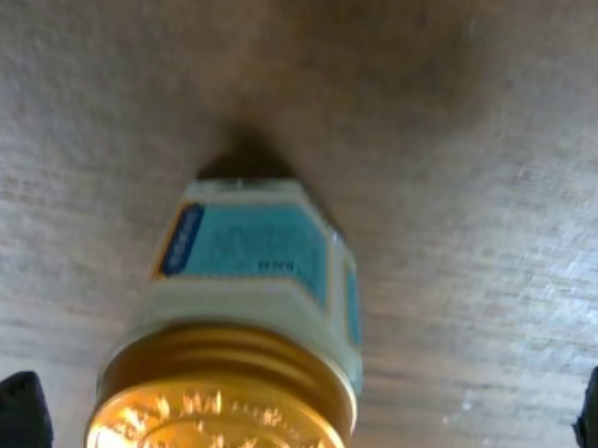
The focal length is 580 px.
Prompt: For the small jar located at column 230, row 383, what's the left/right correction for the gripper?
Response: 0.011 m to the left

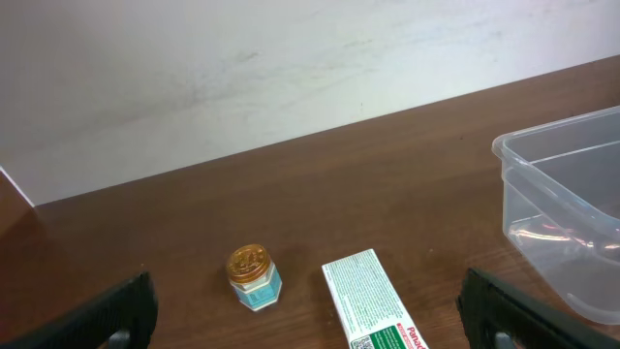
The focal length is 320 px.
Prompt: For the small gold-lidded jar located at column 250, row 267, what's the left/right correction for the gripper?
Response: 0.053 m to the left

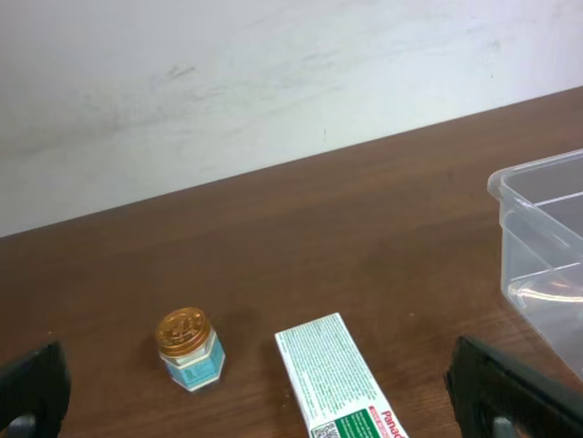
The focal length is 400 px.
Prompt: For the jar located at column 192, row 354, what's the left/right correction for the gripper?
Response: 0.048 m to the left

